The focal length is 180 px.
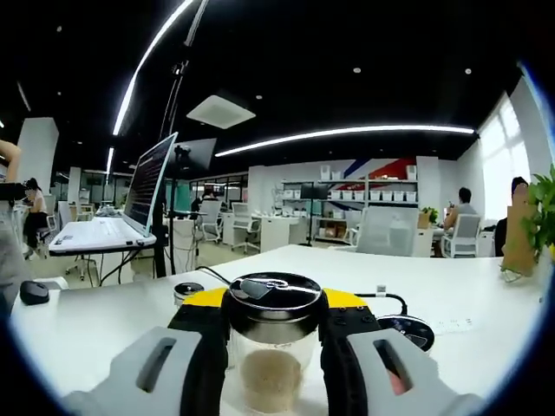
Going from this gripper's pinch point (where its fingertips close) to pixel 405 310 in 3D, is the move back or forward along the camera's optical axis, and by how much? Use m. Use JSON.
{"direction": "forward", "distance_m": 0.091}

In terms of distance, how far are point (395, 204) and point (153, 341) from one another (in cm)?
475.4

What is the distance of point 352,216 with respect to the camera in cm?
303.2

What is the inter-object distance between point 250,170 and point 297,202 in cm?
164.2

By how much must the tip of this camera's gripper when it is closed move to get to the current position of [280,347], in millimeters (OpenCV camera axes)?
(-9, 26, -44)

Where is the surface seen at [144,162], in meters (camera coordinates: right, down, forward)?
(-0.421, -0.145, 0.465)

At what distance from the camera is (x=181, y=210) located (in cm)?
154.9

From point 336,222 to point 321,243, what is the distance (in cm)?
78.9

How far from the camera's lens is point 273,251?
827 mm

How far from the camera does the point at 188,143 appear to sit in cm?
159.1

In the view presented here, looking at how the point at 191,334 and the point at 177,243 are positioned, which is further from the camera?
the point at 177,243

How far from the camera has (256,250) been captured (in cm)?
367.7

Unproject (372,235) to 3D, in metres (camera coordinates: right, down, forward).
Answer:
(0.710, 0.204, 1.206)

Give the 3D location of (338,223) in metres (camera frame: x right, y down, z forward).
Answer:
(1.691, 0.419, 4.739)

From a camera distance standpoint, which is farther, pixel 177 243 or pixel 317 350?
pixel 177 243

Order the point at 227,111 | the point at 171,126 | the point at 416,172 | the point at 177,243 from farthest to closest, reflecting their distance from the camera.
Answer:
the point at 416,172 → the point at 227,111 → the point at 177,243 → the point at 171,126

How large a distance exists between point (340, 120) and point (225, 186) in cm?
345.1

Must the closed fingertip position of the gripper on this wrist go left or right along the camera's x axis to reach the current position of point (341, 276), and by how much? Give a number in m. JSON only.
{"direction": "right", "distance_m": 0.191}

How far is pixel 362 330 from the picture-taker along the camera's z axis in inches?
2.22

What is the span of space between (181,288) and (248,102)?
3.06 meters

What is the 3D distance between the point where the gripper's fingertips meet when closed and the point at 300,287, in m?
0.02

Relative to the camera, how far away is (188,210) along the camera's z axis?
5.319 feet

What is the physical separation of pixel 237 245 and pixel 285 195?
2.18 meters

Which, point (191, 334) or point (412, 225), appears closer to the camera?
point (191, 334)

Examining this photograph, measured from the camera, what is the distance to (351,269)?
571 millimetres

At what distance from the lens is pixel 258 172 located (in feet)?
17.19

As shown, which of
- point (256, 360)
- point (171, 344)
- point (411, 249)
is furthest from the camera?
point (411, 249)
